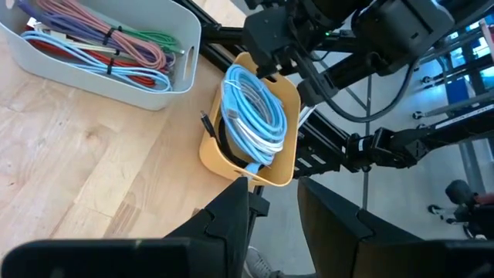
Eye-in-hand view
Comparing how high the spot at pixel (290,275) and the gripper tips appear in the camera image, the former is lower.
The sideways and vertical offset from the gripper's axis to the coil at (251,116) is 0.8 cm to the left and 3.3 cm down.
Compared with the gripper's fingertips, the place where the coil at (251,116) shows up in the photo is higher.
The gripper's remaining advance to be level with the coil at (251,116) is 25.2 cm.
